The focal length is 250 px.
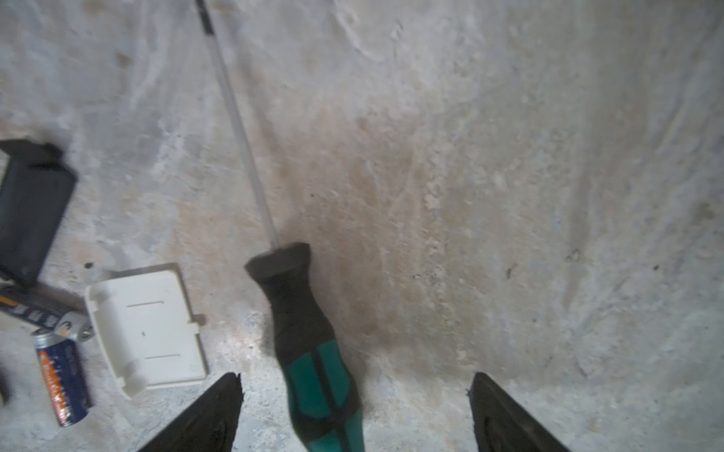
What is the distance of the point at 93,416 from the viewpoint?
0.123m

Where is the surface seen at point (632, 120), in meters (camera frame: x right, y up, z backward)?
(0.092, 0.038, -0.083)

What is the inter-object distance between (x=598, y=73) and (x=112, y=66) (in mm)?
164

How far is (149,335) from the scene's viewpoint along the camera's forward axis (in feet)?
0.361

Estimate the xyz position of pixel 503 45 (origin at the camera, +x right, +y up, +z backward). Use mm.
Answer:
(50, 60, -81)

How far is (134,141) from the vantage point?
96 mm

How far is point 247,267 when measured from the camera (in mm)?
102

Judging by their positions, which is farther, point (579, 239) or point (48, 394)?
point (48, 394)

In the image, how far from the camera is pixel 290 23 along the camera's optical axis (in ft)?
0.277

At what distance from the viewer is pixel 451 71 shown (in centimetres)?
8.4

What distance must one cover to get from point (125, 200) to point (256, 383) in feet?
0.291

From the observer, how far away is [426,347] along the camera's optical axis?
0.341 ft

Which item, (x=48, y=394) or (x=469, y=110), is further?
(x=48, y=394)

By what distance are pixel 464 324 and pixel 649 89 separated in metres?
0.093

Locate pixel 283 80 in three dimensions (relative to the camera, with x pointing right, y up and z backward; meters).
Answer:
(-0.023, 0.053, -0.088)

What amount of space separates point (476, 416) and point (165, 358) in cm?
12.7

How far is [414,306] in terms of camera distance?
10.1cm

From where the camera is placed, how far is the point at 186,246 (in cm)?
10.3

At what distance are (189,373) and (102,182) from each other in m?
0.081

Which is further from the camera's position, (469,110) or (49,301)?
(49,301)

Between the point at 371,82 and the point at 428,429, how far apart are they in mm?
133
